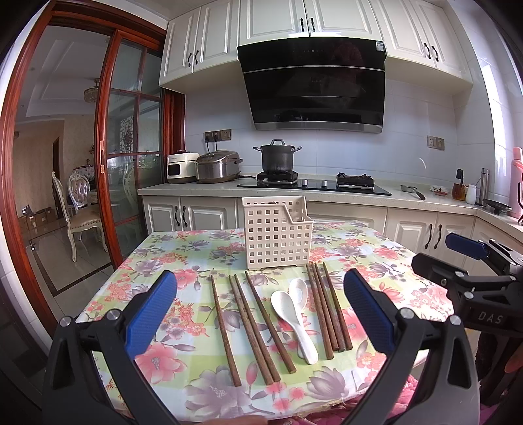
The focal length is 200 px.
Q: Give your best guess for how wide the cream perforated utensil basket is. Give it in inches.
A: roughly 5.6 inches
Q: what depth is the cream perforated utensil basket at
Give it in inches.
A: roughly 16.1 inches
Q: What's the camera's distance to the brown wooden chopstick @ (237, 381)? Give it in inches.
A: roughly 6.9 inches
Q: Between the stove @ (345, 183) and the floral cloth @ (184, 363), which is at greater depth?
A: the stove
